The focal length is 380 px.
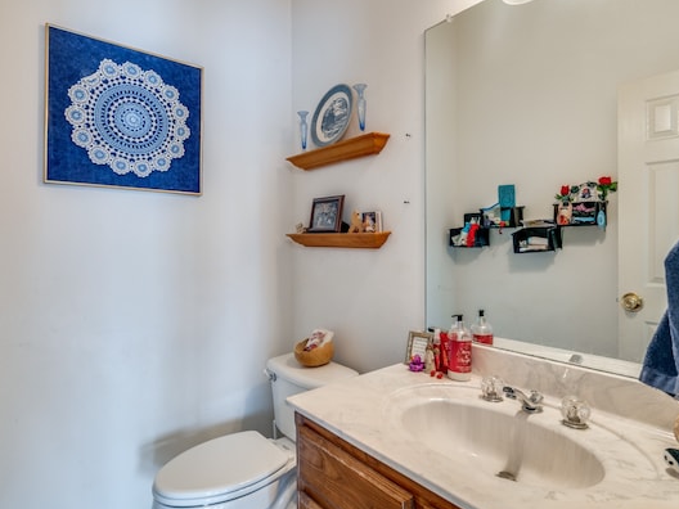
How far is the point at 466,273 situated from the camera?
1.31 meters

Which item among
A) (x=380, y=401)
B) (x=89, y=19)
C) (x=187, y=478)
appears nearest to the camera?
(x=380, y=401)

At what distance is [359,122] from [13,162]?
1238 millimetres

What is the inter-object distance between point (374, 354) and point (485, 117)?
0.94 meters

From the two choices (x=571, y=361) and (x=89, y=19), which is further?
(x=89, y=19)

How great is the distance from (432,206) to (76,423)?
1525 mm

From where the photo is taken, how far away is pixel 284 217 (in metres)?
1.93

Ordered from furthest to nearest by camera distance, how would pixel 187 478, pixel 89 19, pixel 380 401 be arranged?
pixel 89 19 > pixel 187 478 > pixel 380 401

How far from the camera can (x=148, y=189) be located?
1528mm

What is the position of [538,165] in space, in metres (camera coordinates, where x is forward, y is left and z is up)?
(1.15, -0.58, 0.26)

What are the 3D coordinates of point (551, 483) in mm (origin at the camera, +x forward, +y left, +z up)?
(834, -457, -497)

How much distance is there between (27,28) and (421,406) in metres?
1.77

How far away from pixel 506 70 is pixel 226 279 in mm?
1346

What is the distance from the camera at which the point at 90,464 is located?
1403mm

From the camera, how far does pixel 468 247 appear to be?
1310 millimetres

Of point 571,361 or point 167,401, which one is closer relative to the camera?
point 571,361

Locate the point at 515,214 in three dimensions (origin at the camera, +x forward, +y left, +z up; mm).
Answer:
(1196, -539, 124)

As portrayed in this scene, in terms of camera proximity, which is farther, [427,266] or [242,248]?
[242,248]

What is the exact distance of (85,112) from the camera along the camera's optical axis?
4.55ft

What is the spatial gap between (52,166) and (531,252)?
1.62 metres

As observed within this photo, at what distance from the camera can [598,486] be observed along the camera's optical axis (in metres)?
0.65

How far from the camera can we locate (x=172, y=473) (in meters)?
1.22

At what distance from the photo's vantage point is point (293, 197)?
77.0 inches
